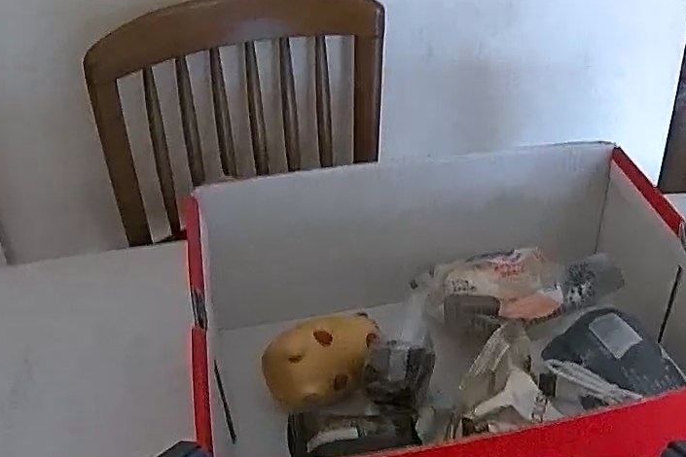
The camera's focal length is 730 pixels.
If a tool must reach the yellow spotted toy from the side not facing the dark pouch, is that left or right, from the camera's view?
left
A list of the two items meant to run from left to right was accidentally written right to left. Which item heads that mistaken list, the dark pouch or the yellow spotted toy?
the dark pouch
